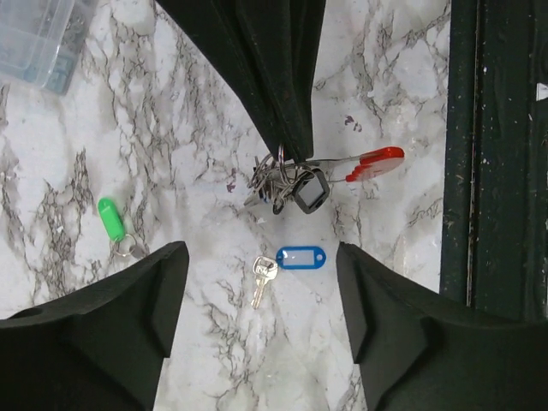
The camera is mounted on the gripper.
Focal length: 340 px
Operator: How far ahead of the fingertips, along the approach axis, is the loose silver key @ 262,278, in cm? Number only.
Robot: 8.2
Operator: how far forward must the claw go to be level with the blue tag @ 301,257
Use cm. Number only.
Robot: 9.5
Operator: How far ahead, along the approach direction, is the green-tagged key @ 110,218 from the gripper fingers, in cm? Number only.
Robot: 13.7
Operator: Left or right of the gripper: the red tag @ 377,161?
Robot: right
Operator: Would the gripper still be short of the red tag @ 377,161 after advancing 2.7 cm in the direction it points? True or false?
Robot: true
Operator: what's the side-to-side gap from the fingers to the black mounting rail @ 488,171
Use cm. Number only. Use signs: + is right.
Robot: 20.9
